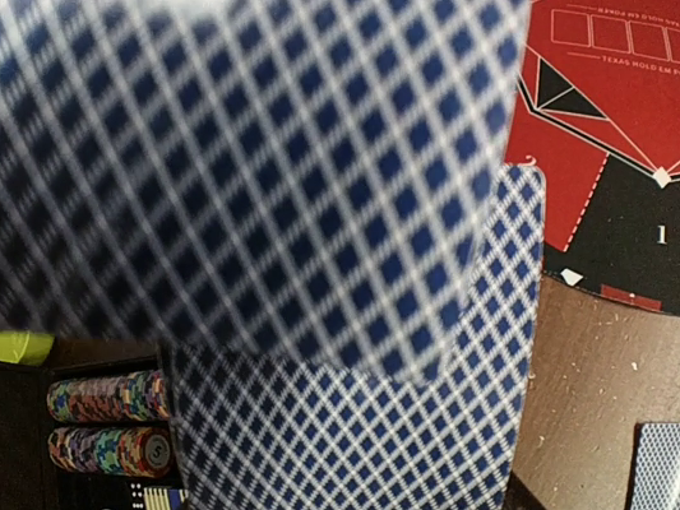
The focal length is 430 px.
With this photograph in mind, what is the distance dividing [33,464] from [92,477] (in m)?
0.06

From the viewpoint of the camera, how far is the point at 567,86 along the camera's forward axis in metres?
0.29

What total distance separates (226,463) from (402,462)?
2.8 cm

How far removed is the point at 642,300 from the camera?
22.7 cm

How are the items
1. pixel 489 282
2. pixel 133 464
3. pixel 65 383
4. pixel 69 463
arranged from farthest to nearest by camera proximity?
pixel 65 383, pixel 69 463, pixel 133 464, pixel 489 282

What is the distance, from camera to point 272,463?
2.44 inches

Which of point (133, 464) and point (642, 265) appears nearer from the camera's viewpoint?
point (642, 265)

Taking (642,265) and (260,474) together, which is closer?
(260,474)

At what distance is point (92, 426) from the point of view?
1.002ft

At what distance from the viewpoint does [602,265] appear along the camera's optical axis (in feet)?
0.80

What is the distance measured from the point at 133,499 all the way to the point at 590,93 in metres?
0.49

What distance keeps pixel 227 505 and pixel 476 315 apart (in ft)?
0.17

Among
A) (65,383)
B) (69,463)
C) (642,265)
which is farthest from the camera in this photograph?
(65,383)

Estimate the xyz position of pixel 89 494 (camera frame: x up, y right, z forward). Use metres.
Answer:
(-0.220, -0.232, 0.308)

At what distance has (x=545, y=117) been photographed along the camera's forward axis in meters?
0.29

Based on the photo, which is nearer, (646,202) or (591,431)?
(591,431)

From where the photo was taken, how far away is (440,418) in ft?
0.21

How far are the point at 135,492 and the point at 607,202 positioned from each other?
415 mm

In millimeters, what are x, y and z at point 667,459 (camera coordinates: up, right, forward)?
(-128, 200, 190)

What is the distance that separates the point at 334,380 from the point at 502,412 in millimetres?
28

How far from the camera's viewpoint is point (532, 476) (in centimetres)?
22.0

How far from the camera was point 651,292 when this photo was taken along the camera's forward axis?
0.23m

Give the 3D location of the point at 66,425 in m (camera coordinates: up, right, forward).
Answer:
(-0.153, -0.247, 0.313)
